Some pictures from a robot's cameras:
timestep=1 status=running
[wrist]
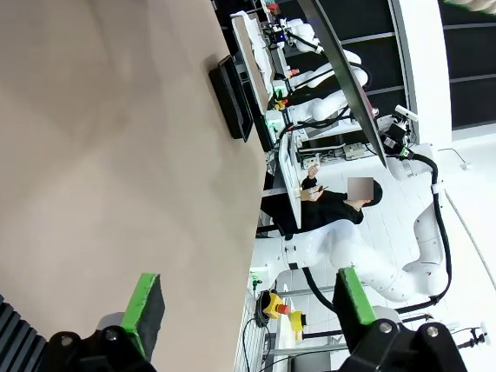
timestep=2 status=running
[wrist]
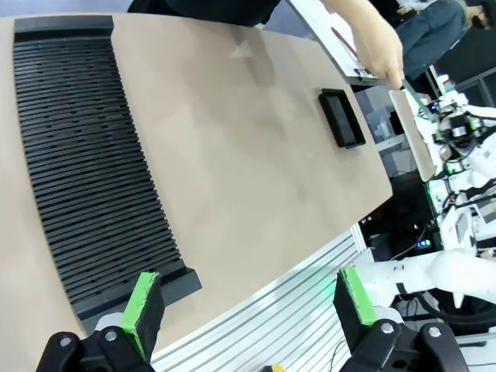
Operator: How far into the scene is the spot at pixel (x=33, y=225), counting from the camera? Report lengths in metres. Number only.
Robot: 0.34
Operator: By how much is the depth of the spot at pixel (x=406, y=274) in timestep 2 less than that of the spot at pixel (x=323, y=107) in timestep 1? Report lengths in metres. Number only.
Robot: 0.96
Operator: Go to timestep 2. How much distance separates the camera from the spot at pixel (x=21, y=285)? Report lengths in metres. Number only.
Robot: 0.30
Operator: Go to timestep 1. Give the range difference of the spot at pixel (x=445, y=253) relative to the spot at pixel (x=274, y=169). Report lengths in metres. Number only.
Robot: -1.16
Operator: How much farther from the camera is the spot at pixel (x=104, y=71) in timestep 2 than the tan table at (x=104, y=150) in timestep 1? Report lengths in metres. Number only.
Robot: 0.17
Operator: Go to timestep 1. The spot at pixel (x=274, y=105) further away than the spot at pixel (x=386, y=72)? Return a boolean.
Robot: False
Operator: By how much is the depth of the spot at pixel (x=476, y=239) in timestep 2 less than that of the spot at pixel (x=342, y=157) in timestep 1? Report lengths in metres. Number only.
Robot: 2.10
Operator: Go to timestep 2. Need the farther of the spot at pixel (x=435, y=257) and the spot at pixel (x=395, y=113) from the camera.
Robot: spot at pixel (x=395, y=113)
